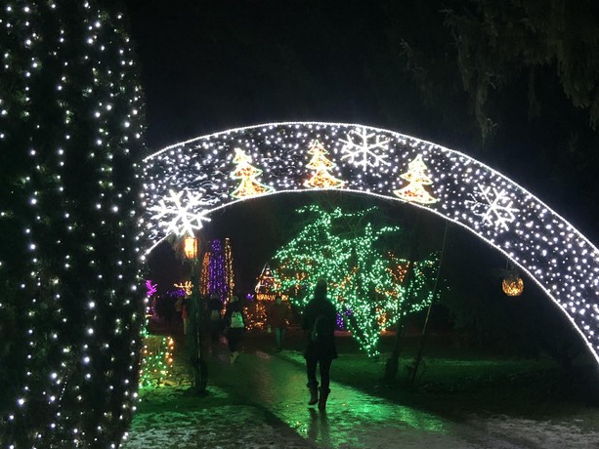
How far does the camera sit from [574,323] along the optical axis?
11.6m

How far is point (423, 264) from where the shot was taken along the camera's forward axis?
56.8ft

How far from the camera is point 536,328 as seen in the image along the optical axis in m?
16.7

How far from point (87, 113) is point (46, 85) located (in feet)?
1.32

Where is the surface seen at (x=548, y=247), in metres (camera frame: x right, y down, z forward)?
(3.35, 0.31, 11.76)

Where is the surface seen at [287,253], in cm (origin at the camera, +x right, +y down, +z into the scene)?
(-28, 69, 2067)

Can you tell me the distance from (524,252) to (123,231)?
654 cm

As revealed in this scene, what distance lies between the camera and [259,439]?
951 centimetres

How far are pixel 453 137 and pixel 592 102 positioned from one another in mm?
2910

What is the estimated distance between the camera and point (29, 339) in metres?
6.21

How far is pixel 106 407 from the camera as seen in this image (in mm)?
6750

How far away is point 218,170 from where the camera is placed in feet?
37.0

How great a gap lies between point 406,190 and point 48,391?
6524mm

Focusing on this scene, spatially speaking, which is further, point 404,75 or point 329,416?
point 404,75

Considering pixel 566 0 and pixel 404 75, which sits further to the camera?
pixel 404 75

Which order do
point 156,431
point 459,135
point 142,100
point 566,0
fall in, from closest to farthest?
point 142,100 < point 156,431 < point 566,0 < point 459,135

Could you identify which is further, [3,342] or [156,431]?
[156,431]

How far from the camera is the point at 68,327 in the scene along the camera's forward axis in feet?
21.2

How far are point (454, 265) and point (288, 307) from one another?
1943cm

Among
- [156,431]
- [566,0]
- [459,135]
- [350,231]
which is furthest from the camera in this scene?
[350,231]

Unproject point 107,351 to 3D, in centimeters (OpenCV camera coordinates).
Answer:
(-152, 101, 680)

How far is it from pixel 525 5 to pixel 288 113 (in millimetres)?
8053

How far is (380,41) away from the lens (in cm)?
1714
